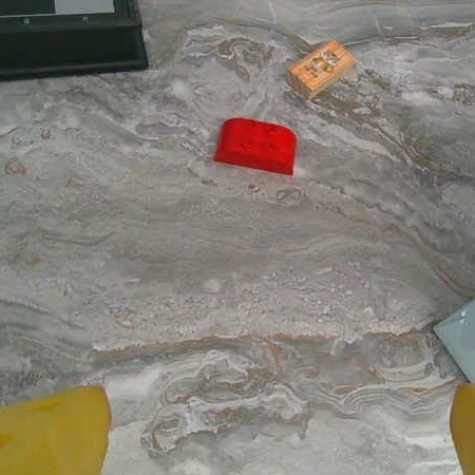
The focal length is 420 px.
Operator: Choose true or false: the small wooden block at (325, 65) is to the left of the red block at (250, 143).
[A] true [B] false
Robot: [B] false
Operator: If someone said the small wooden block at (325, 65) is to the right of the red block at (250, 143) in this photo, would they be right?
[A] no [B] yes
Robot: [B] yes
